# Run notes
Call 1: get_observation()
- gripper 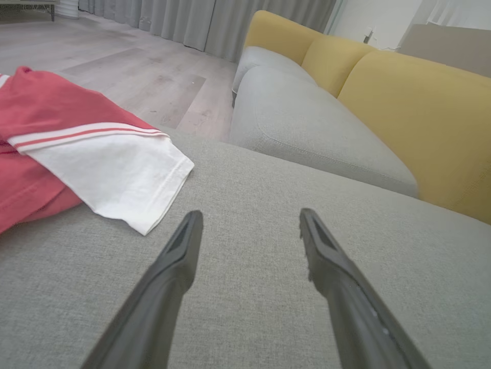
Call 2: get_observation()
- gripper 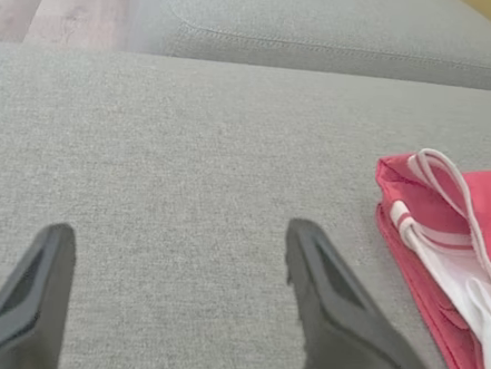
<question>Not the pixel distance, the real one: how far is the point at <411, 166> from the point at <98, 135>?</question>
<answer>About 17.6 centimeters.</answer>
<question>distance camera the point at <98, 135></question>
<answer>About 32.2 centimeters.</answer>
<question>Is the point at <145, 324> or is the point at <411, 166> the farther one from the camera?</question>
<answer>The point at <411, 166>.</answer>
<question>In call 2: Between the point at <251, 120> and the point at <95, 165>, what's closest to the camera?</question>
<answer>The point at <95, 165>.</answer>
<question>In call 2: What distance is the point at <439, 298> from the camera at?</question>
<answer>About 25.4 centimeters.</answer>
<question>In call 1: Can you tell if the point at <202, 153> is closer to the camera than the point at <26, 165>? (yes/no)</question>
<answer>No.</answer>
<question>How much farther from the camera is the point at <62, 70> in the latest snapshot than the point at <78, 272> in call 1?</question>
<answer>21.8 centimeters.</answer>
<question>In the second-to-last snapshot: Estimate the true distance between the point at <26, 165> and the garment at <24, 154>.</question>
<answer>About 0.9 centimeters.</answer>
